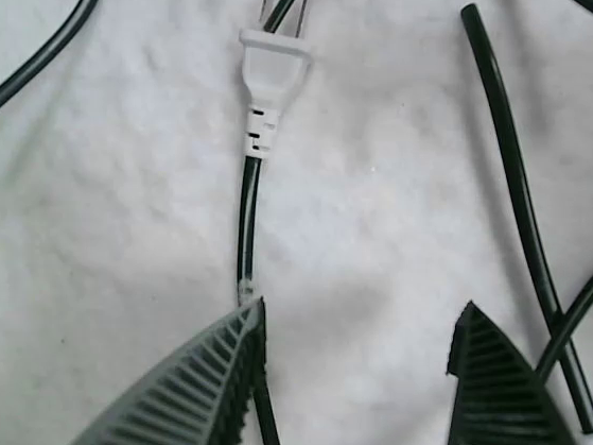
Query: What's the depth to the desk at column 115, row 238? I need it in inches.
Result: Roughly 7 in from the viewpoint.
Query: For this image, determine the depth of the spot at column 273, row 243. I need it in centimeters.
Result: 16 cm.
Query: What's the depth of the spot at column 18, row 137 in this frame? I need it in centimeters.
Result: Around 17 cm.
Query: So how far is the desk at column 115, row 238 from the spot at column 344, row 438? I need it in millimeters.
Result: Estimated: 101 mm.
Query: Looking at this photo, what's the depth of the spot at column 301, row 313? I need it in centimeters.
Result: That's 15 cm.
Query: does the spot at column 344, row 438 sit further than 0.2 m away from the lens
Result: No
